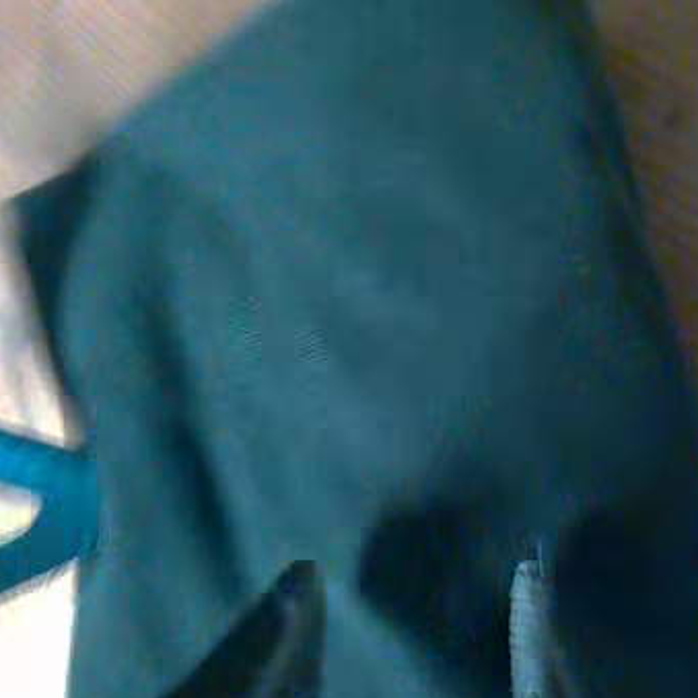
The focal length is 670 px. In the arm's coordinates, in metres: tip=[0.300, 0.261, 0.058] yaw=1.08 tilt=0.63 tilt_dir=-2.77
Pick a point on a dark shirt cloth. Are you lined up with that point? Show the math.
Dark shirt cloth: at (351, 297)
Going straight down, the gripper lands at: (510, 547)
Gap right in the image ≈ -0.041 m
Gap up in the image ≈ 0.049 m
Image right, in the arm's axes = (cos(yaw), sin(yaw)) = (cos(1.08), sin(1.08)) = (0.471, 0.882)
Image up, in the arm's axes = (-sin(yaw), cos(yaw)) = (-0.882, 0.471)
Move = gap right × image right + gap up × image up = -0.041 × (0.471, 0.882) + 0.049 × (-0.882, 0.471) = (-0.063, -0.013) m
Goal = tip + move = (0.300, 0.261) + (-0.063, -0.013) = (0.237, 0.248) m
Length of the move = √((-0.063)² + (-0.013)²) = 0.064 m
Lined up (within 0.02 m)? 0.064 ≥ 0.02, so no
